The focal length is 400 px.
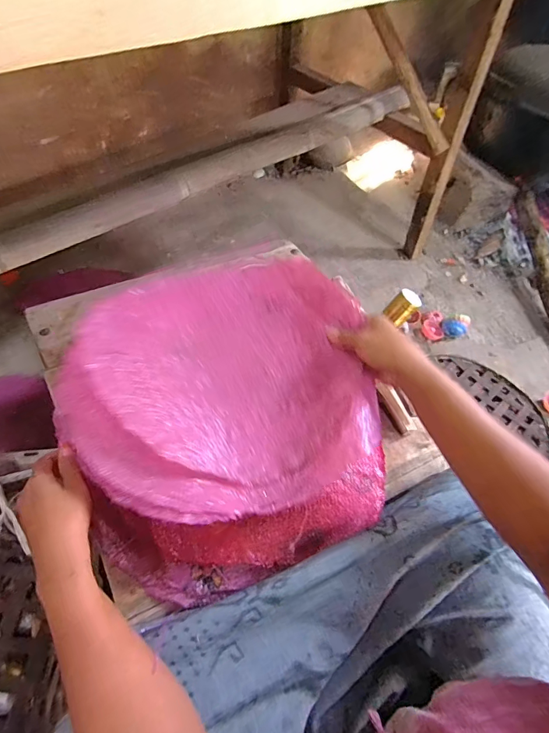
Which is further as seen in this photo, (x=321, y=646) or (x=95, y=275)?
(x=95, y=275)

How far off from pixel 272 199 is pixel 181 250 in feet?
1.242

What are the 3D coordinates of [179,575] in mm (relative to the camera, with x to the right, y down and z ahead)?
(-107, 234, 437)

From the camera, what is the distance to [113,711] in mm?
309

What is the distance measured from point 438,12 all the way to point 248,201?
93.9 centimetres

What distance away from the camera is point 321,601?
422mm

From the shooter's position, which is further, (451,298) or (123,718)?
(451,298)

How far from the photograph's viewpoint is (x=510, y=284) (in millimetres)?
1315

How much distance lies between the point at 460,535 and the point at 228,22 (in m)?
0.680

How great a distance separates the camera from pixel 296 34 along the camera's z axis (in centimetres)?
126.8

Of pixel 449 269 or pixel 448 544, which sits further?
pixel 449 269

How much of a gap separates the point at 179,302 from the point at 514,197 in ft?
4.410

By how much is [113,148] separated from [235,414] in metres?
1.071

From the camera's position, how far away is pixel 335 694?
410mm

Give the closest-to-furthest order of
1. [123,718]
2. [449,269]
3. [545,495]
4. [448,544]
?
1. [123,718]
2. [545,495]
3. [448,544]
4. [449,269]

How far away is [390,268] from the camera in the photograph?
4.216ft

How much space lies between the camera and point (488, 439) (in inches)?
16.31

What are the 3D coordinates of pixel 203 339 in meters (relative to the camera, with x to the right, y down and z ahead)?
(-0.097, -0.035, 0.533)

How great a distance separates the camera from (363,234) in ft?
4.672

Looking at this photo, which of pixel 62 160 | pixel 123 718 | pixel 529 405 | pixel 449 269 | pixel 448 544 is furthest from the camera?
pixel 449 269

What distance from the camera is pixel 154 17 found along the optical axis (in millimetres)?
458

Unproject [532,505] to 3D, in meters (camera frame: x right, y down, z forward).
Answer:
(0.251, 0.137, 0.395)

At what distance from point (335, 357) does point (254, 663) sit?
0.339 m
